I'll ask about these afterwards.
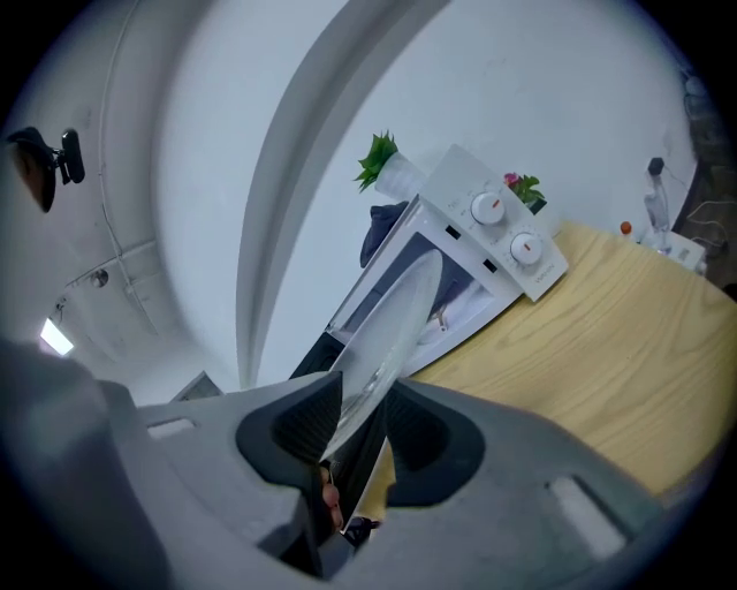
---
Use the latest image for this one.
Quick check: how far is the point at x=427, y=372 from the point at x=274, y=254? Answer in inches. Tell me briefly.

roughly 31.6 in

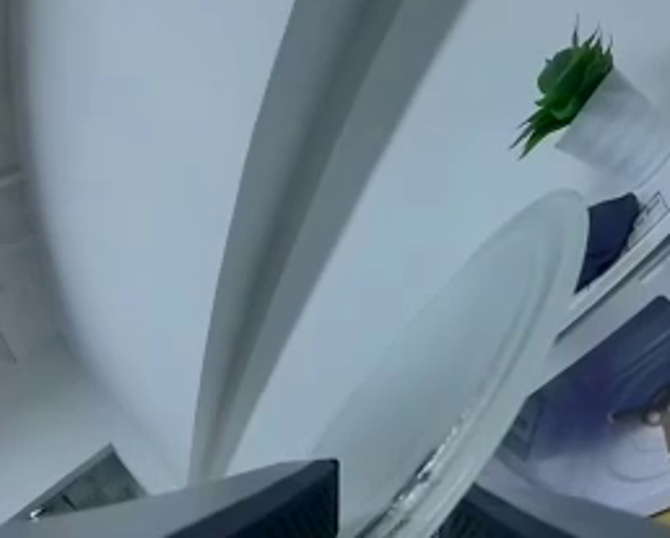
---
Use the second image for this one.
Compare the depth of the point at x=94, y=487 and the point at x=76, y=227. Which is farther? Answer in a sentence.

The point at x=94, y=487 sits farther back.

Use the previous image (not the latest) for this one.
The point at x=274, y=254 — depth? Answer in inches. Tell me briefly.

Approximately 30.3 in.

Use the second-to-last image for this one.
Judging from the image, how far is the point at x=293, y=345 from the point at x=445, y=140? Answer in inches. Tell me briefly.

Roughly 50.3 in.

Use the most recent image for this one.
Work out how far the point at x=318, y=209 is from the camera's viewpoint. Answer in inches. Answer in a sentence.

It's about 32.2 in away.

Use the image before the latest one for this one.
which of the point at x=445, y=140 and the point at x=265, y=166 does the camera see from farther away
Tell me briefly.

Looks like the point at x=265, y=166.

